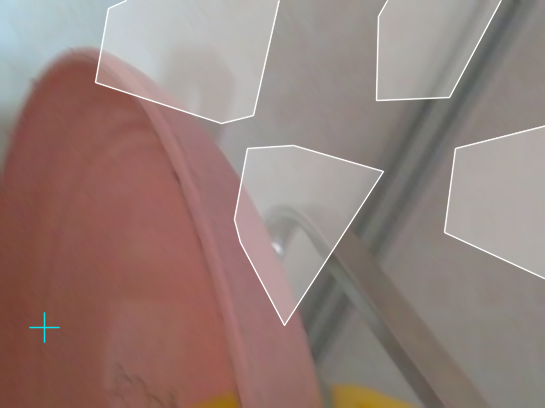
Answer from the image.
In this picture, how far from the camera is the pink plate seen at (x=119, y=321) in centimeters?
About 13.2 centimeters.

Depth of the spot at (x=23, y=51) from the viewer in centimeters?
About 26.2 centimeters.

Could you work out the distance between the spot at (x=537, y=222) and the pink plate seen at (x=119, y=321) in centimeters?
About 32.3 centimeters.

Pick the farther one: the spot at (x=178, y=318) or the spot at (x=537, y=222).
The spot at (x=537, y=222).

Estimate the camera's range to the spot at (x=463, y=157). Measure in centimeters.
About 41.8 centimeters.

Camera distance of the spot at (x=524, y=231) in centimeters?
About 37.7 centimeters.

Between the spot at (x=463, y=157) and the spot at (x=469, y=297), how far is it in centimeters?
About 10.8 centimeters.

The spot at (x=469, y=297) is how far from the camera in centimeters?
About 41.8 centimeters.

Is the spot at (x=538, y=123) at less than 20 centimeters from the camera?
Nope.

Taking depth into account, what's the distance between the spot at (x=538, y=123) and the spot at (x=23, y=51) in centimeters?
About 31.8 centimeters.

